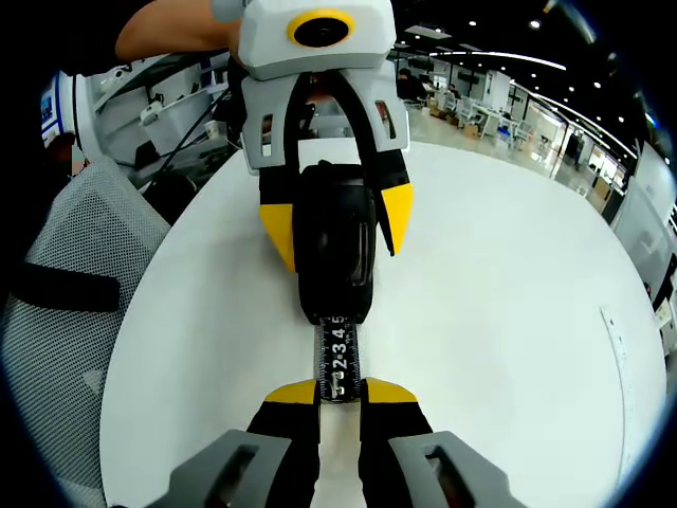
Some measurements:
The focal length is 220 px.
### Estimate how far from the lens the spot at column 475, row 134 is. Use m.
roughly 2.981 meters

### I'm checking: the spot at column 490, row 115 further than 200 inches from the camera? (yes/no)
no

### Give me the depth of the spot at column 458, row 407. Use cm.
roughly 11.0 centimeters

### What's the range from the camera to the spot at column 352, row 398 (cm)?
roughly 10.8 centimeters

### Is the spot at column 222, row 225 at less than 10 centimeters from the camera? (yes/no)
no

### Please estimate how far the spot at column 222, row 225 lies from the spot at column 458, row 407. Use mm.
roughly 280 millimeters

